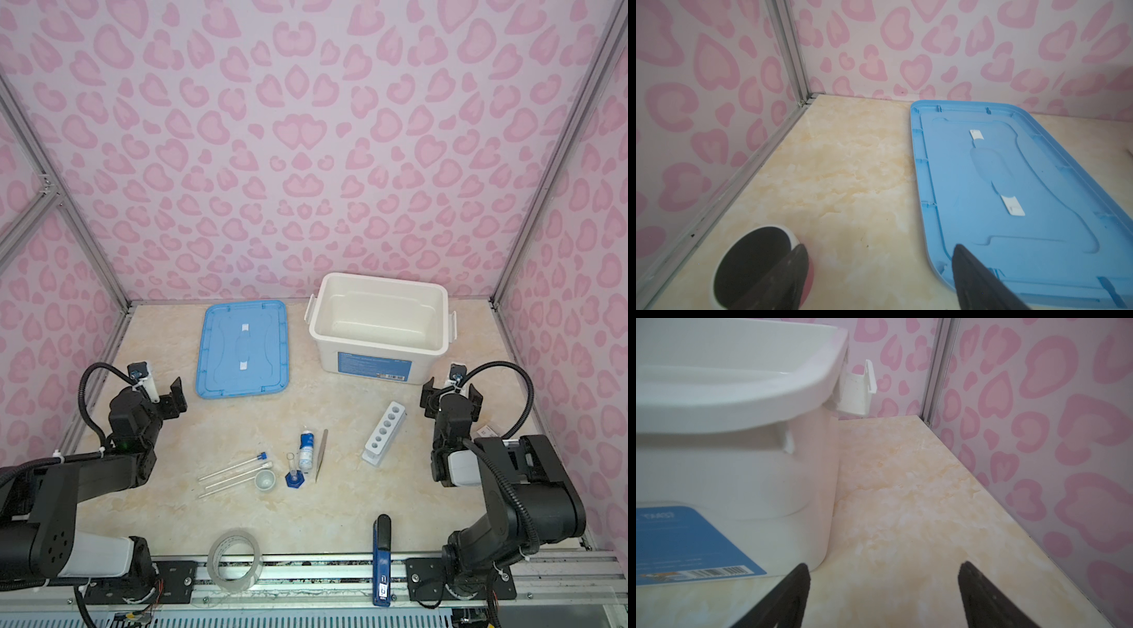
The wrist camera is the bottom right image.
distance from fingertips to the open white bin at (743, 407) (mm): 90
